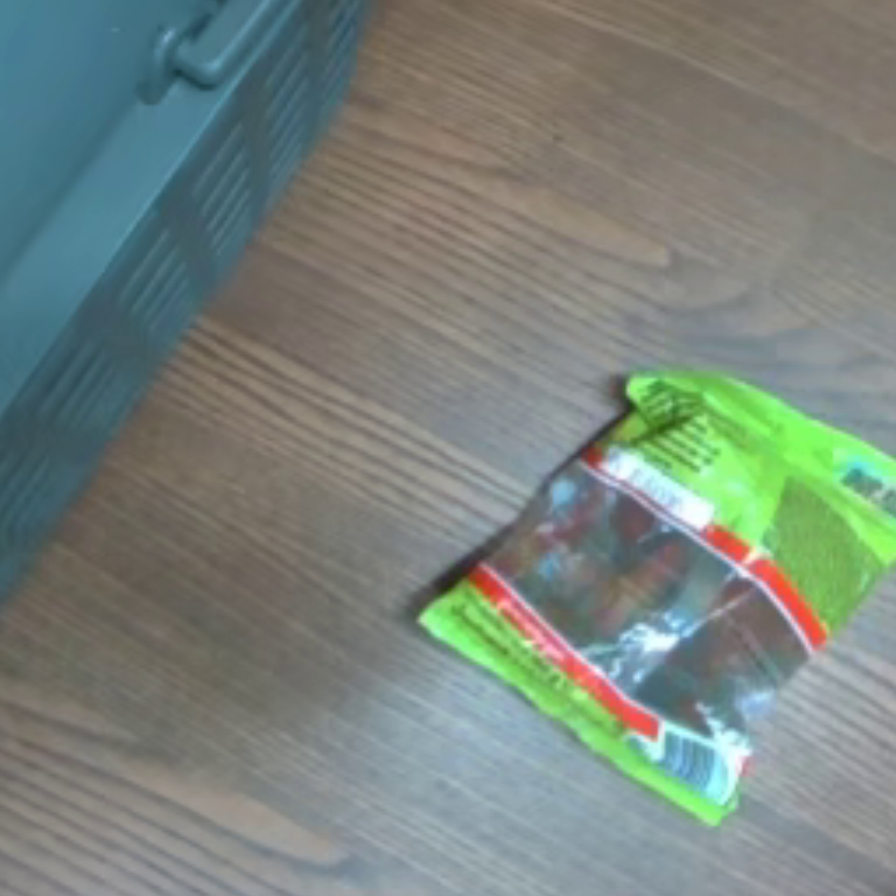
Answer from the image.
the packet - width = 11.8 cm
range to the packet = 44.3 cm
